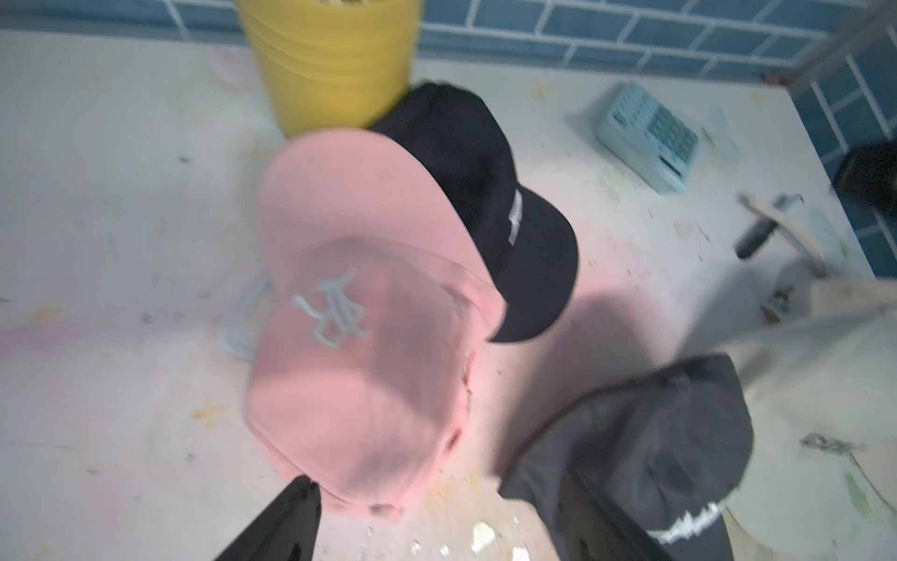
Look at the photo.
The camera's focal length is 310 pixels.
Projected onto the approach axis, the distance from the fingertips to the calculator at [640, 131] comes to 35.7 centimeters.
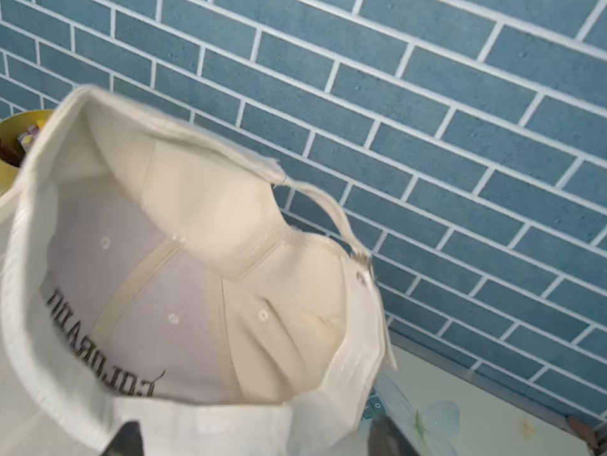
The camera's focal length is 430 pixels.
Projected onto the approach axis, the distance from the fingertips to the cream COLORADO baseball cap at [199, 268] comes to 17.0 centimeters.
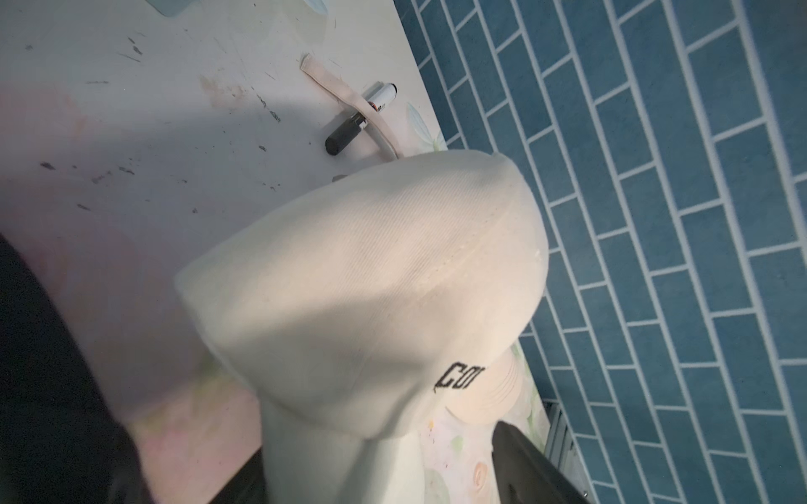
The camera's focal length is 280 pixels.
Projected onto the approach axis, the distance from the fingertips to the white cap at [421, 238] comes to 2.3 centimeters.
